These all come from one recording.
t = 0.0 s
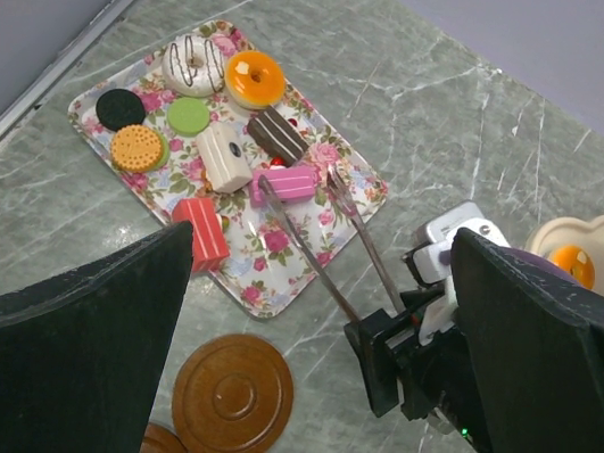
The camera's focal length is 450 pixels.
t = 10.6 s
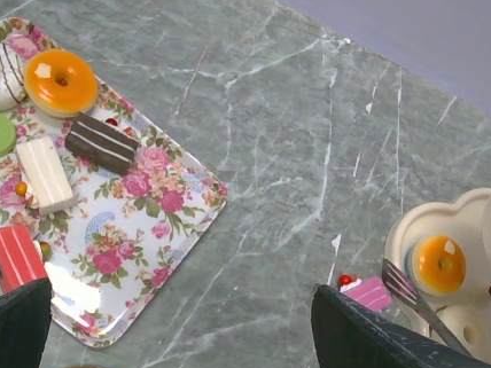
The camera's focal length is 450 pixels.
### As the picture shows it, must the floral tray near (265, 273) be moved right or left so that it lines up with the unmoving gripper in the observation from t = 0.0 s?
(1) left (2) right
2

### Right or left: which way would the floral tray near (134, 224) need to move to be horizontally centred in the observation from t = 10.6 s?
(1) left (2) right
2

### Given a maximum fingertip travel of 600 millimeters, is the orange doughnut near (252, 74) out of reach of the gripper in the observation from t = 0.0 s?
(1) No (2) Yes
1

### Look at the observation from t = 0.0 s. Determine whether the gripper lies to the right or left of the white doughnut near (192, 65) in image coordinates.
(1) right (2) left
1

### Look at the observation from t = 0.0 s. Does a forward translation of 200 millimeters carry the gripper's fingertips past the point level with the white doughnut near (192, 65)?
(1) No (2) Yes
1

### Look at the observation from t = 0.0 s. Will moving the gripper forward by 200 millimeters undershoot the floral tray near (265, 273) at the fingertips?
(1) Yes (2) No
2

